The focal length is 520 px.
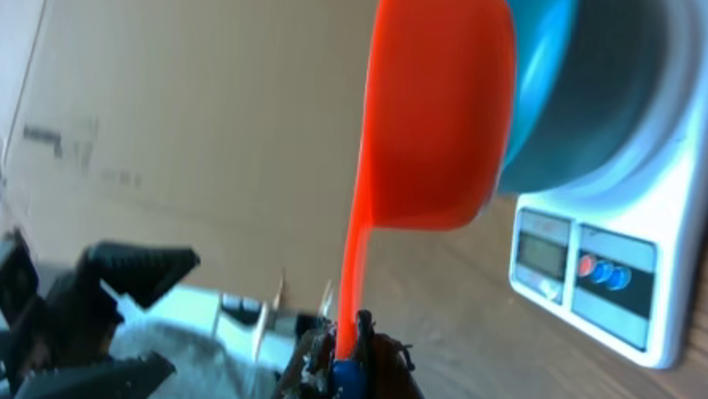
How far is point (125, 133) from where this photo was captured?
39.97 inches

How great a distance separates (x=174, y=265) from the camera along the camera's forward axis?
40.3 centimetres

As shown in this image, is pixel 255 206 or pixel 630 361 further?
pixel 255 206

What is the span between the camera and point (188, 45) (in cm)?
99.5

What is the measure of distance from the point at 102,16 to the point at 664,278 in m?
1.008

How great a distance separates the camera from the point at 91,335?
383 mm

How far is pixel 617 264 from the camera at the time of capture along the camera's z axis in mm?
281

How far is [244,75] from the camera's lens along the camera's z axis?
3.384ft

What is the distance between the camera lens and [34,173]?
1.000 metres

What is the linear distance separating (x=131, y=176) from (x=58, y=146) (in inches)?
5.64

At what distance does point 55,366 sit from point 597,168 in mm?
362

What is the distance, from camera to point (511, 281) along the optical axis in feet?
1.294

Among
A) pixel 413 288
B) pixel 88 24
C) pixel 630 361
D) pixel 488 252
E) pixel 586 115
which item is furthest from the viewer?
pixel 88 24

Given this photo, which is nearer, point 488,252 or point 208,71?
point 488,252

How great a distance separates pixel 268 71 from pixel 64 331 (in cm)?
76.4

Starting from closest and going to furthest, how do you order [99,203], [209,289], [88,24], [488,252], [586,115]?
1. [586,115]
2. [488,252]
3. [88,24]
4. [99,203]
5. [209,289]

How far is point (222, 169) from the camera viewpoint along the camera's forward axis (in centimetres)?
107.2

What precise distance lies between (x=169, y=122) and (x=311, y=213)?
34.5 cm

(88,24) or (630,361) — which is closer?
(630,361)

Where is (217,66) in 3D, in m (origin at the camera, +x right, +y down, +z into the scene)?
(-0.270, -0.264, 1.015)

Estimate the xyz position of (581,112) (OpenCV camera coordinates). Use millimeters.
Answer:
(105, -40, 235)

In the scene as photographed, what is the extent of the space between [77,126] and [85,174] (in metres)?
0.095

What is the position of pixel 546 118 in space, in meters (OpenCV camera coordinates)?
(0.087, -0.037, 0.231)
